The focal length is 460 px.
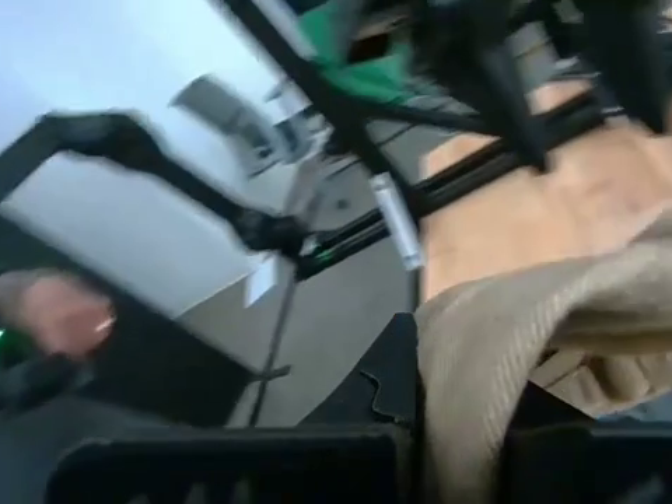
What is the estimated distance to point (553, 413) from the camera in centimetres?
5.8

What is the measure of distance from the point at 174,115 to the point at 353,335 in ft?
5.995

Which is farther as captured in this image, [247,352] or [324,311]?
[247,352]

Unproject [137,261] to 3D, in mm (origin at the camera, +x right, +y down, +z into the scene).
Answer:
(-1343, 62, 3224)

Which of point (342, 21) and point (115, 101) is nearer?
point (342, 21)

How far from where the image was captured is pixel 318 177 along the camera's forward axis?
3.629m

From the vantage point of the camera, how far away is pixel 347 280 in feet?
7.989

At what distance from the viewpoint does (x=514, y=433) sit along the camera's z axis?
51mm

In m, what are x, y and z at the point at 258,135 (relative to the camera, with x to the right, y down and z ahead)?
(-0.503, -0.770, 3.048)

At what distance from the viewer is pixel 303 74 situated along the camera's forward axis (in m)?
0.606

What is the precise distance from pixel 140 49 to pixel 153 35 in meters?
0.108

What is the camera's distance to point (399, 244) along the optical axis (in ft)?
2.259

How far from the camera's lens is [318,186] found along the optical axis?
359.7 centimetres

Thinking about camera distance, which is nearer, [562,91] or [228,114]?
[562,91]

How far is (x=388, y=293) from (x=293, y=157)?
1.430 meters

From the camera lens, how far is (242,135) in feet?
10.020

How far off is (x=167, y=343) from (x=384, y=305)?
40.23 inches

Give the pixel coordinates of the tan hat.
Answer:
(595, 308)
